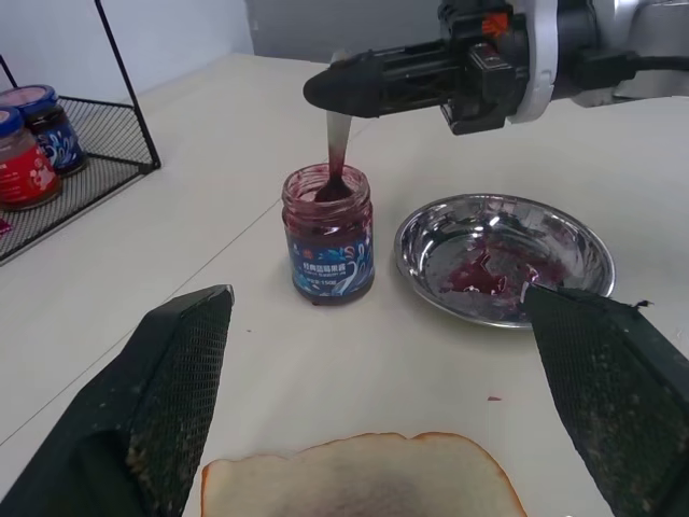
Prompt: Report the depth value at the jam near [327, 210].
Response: It's 23.4 cm away.

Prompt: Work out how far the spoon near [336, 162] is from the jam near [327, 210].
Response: My estimate is 3.2 cm.

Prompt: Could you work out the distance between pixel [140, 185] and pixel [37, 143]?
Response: Just about 9.7 cm.

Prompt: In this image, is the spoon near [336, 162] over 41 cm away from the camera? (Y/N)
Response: N

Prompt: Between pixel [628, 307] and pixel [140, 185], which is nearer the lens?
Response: Pixel [628, 307] is closer.

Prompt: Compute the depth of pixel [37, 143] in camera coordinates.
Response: Somewhere near 40.0 cm.

